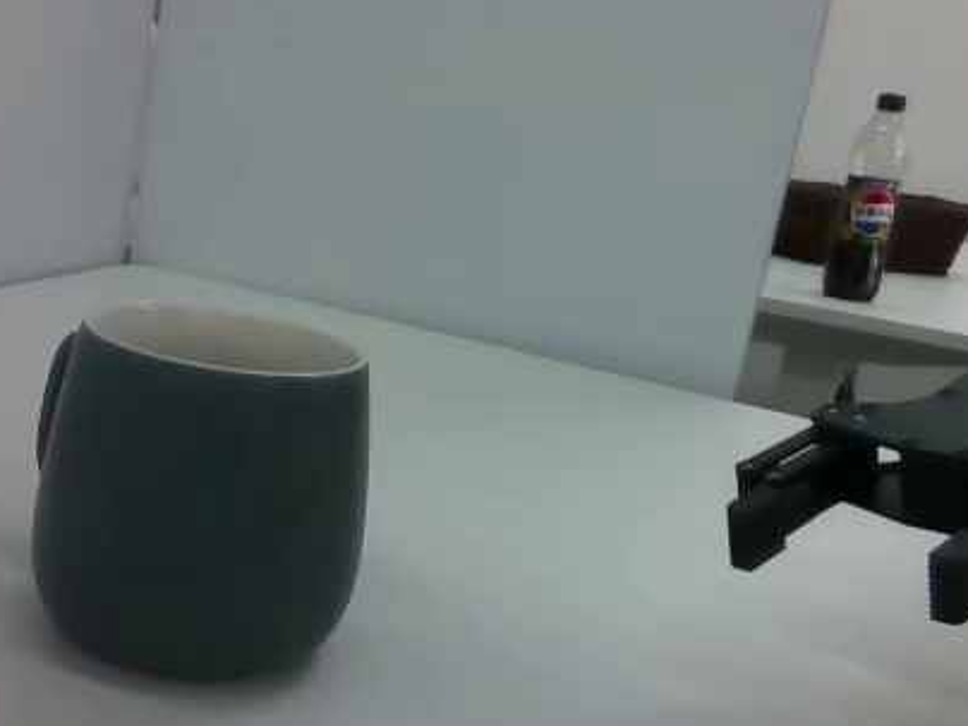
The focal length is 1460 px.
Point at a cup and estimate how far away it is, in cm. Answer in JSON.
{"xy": [200, 494], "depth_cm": 37.7}
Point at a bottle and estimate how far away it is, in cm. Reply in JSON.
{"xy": [873, 202], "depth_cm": 167.1}
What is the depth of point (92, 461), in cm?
38.4
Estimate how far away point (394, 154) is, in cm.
89.5
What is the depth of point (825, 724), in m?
0.42
